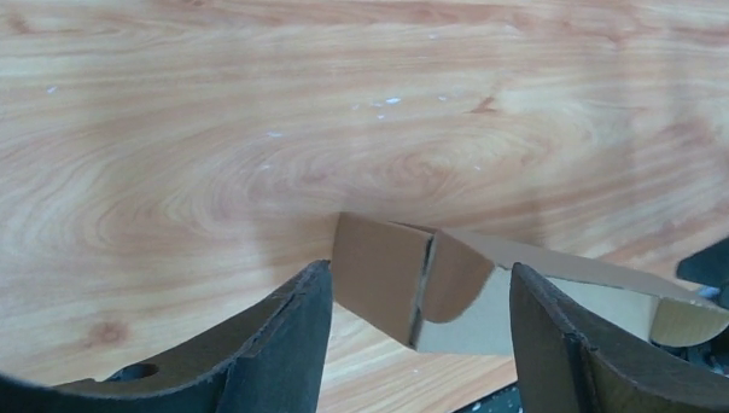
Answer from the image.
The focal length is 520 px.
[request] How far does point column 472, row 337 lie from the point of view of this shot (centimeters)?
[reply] 22.5
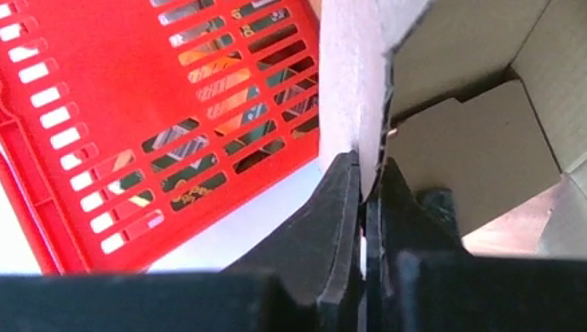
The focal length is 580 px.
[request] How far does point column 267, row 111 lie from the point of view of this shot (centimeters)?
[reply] 43.0
